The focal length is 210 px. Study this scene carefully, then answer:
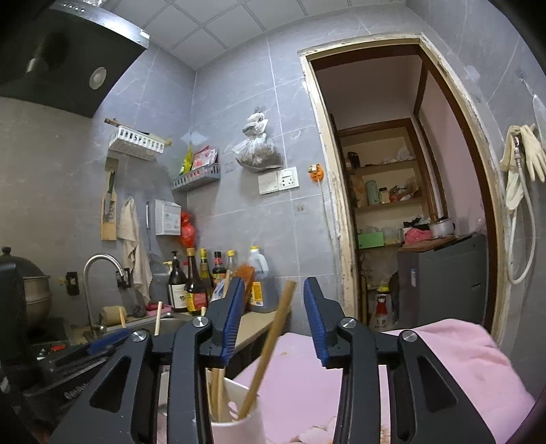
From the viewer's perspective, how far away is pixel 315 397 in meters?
0.234

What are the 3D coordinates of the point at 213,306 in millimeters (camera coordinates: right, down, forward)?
(-27, 37, 91)

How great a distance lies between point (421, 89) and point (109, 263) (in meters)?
2.269

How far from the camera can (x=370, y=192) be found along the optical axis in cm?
184.9

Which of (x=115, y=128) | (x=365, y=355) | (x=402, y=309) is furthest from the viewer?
(x=402, y=309)

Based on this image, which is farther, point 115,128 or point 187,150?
point 187,150

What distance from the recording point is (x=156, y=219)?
33.77 inches

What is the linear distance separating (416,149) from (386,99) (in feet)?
1.943

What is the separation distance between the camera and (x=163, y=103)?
93.4 cm

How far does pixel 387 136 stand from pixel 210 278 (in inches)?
83.04

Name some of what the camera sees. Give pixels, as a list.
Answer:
- white utensil holder [239, 427]

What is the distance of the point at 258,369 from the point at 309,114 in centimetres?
90.8

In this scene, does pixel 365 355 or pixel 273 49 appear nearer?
pixel 365 355

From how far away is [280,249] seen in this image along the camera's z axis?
82.0 centimetres

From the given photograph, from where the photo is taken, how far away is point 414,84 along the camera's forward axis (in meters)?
1.146

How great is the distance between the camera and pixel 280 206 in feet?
2.723

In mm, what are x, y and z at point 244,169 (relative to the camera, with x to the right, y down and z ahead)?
(-120, -261, 915)

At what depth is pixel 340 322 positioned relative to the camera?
0.250 feet
